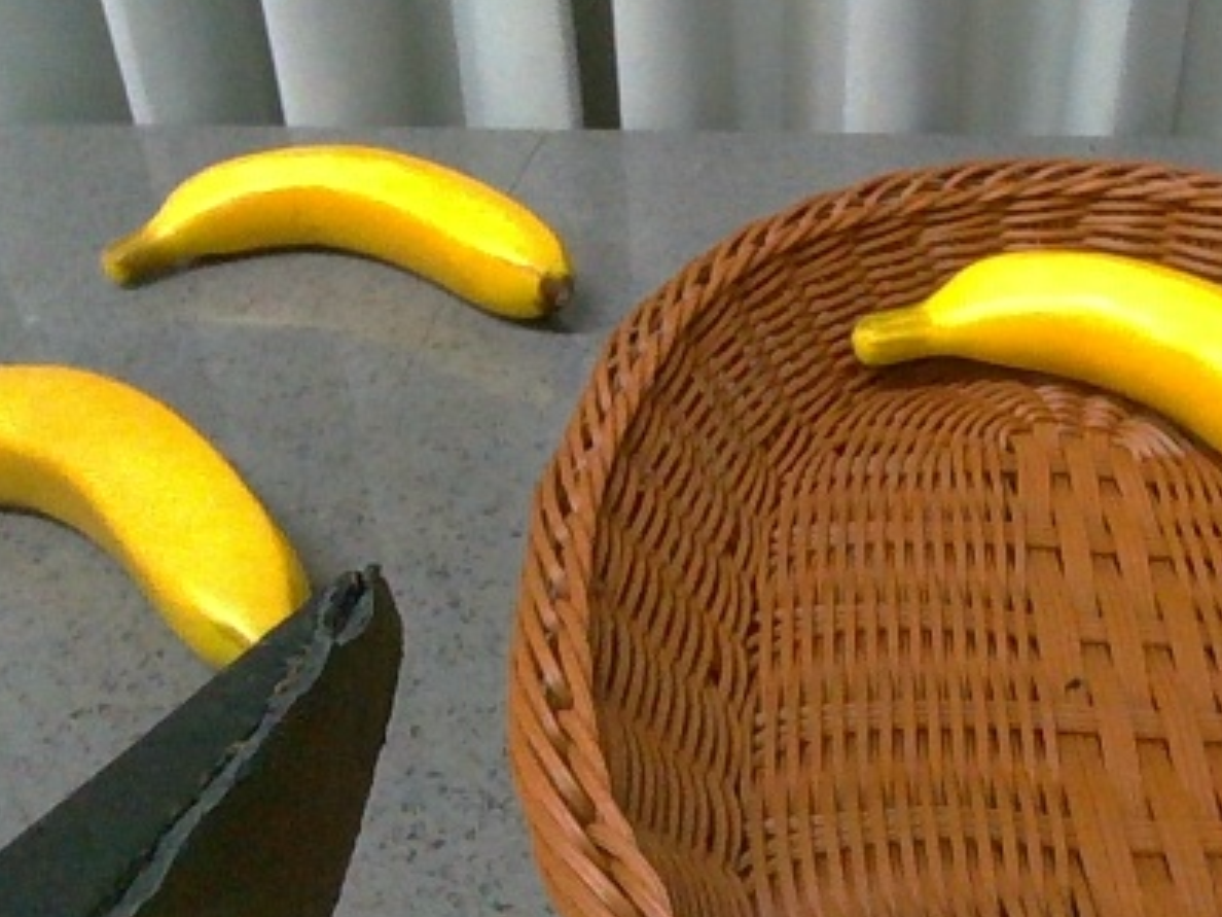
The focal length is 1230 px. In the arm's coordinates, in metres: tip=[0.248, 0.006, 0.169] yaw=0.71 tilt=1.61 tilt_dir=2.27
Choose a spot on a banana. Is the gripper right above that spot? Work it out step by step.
Banana: pixel (47, 439)
Going straight down, the gripper lands: below the picture
Offset right in the picture ≈ -0.203 m
Offset up in the picture ≈ 0.197 m
Picture right, in the arm's axes = (cos(yaw), sin(yaw)) = (cos(0.71), sin(0.71)) = (0.758, 0.652)
Picture up, in the arm's axes = (-sin(yaw), cos(yaw)) = (-0.652, 0.758)
Move = offset right × picture right + offset up × picture up = -0.203 × (0.758, 0.652) + 0.197 × (-0.652, 0.758) = (-0.282, 0.017) m
Target = tip + move = (0.248, 0.006) + (-0.282, 0.017) = (-0.034, 0.023) m
Length of the move = √((-0.282)² + 0.017²) = 0.283 m
Lined up (within 0.02 m)? 0.283 ≥ 0.02, so no
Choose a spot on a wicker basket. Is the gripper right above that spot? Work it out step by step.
Wicker basket: pixel (945, 711)
Going straight down, the gripper lands: below the picture
Offset right in the picture ≈ 0.030 m
Offset up in the picture ≈ 0.124 m
Picture right, in the arm's axes = (cos(yaw), sin(yaw)) = (cos(0.71), sin(0.71)) = (0.758, 0.652)
Picture up, in the arm's axes = (-sin(yaw), cos(yaw)) = (-0.652, 0.758)
Move = offset right × picture right + offset up × picture up = 0.030 × (0.758, 0.652) + 0.124 × (-0.652, 0.758) = (-0.058, 0.114) m
Target = tip + move = (0.248, 0.006) + (-0.058, 0.114) = (0.190, 0.120) m
Length of the move = √((-0.058)² + 0.114²) = 0.128 m
Lined up (within 0.02 m)? 0.128 ≥ 0.02, so no
